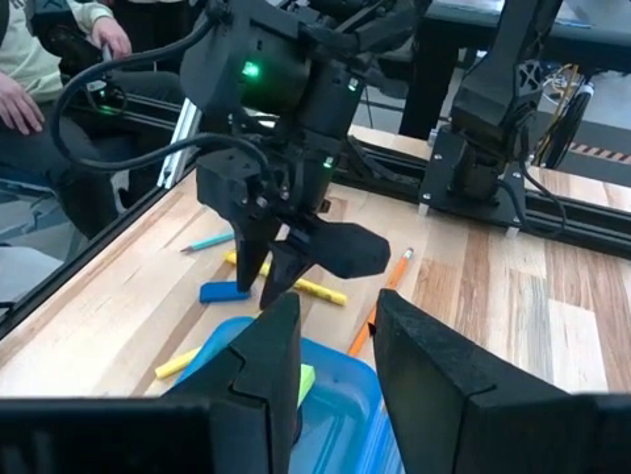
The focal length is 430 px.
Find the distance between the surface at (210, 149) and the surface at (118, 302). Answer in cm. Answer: 29.5 cm
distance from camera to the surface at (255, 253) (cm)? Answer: 36.8 cm
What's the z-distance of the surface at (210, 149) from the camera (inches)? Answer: 24.4 in
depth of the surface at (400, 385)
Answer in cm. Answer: 8.4 cm
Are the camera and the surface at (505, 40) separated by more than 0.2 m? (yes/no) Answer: yes
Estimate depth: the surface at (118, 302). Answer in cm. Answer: 40.0 cm
